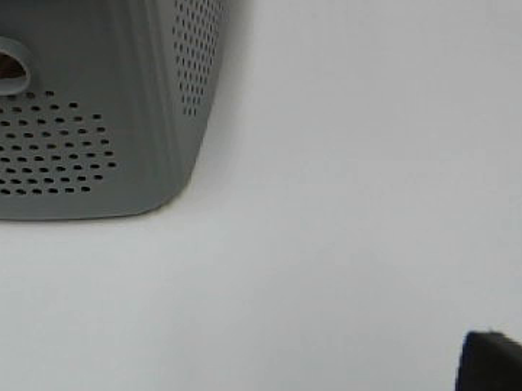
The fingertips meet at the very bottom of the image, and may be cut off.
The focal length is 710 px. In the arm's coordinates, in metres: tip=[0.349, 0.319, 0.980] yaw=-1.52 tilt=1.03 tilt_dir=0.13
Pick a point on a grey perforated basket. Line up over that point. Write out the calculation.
Grey perforated basket: pixel (10, 129)
Going straight down, the gripper lands: below the picture
Gap right in the picture: about -0.114 m
Gap up in the picture: about 0.228 m
Picture right, in the arm's axes = (cos(yaw), sin(yaw)) = (cos(-1.52), sin(-1.52)) = (0.051, -0.999)
Picture up, in the arm's axes = (-sin(yaw), cos(yaw)) = (0.999, 0.051)
Move = gap right * picture right + gap up * picture up = -0.114 * (0.051, -0.999) + 0.228 * (0.999, 0.051) = (0.222, 0.126) m
Target = tip + move = (0.349, 0.319) + (0.222, 0.126) = (0.571, 0.445) m
Distance to move = sqrt(0.222^2 + 0.126^2) = 0.255 m
Lined up before moving (within 0.02 m)? 0.255 >= 0.02, so no
